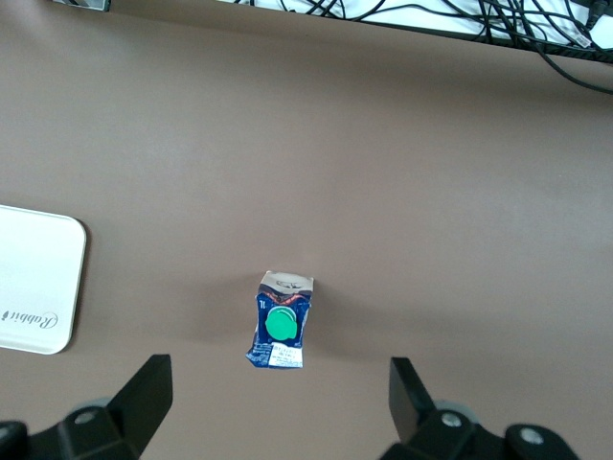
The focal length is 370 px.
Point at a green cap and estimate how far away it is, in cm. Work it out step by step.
Pixel: (282, 326)
Edges: (281, 307), (281, 340)
Apparent size = 340 - 307 = 33 px
True size: about 3.7 cm
Depth = focal length * true size / apparent size = 370 * 3.7 / 33 = 41.5 cm
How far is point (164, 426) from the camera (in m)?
0.593
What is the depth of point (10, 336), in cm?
58.3
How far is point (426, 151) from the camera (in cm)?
58.2
